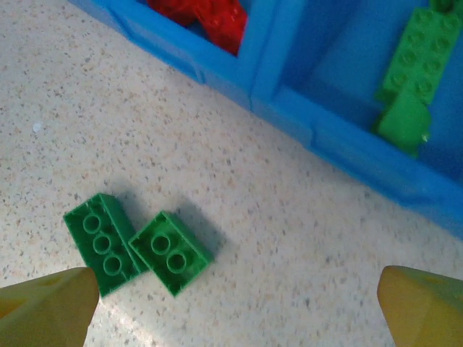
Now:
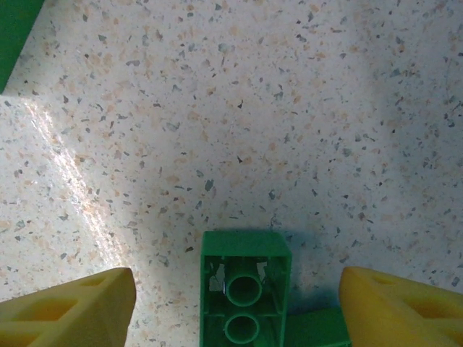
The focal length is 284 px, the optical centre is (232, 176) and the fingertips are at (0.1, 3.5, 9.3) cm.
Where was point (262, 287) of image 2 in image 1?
[101, 220]
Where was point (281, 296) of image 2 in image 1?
[113, 223]
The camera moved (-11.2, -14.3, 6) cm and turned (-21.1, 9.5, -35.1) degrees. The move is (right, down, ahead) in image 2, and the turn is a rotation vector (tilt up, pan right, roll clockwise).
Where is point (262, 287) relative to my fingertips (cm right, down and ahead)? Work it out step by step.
Match in image 1: (101, 220)
Lens distortion: small
With the camera's turn undone = (101, 220) rotated by (21.1, -9.5, 35.1) degrees = (62, 4)
Shift in y = 4 - 287 = -283 px
Pixels from centre = 4 - 176 = -172 px
Depth = (focal length × move down - pixels from centre × move ahead) / shift = (284 × (-14.3) - (-172) × 6) / (-283) = (-4061.2 - (-1032)) / (-283) = -3029.2 / (-283) = 10.7 cm
Right of the camera = (x - centre x) × depth / focal length = (262 - 232) × 10.7 / 284 = 1.1 cm
Down from the camera = (y - centre y) × depth / focal length = (287 - 176) × 10.7 / 284 = 4.2 cm
Offset = (right, down, depth) - fingertips = (1.1, 4.2, 10.7) - (0.1, 3.5, 9.3) = (1.0, 0.7, 1.4) cm
Is that point where the fingertips would close? maybe
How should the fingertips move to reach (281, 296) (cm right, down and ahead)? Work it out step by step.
Match in image 1: (113, 223)
Lens distortion: small
With the camera's turn undone = (113, 223) rotated by (21.1, -9.5, 35.1) degrees = (74, 17)
Shift in y = 17 - 296 = -279 px
Pixels from centre = 17 - 176 = -159 px
Depth = (focal length × move down - pixels from centre × move ahead) / shift = (284 × (-14.3) - (-159) × 6) / (-279) = (-4061.2 - (-954)) / (-279) = -3107.2 / (-279) = 11.1 cm
Right of the camera = (x - centre x) × depth / focal length = (281 - 232) × 11.1 / 284 = 1.9 cm
Down from the camera = (y - centre y) × depth / focal length = (296 - 176) × 11.1 / 284 = 4.7 cm
Offset = (right, down, depth) - fingertips = (1.9, 4.7, 11.1) - (0.1, 3.5, 9.3) = (1.8, 1.2, 1.8) cm
Is that point where the fingertips would close? no
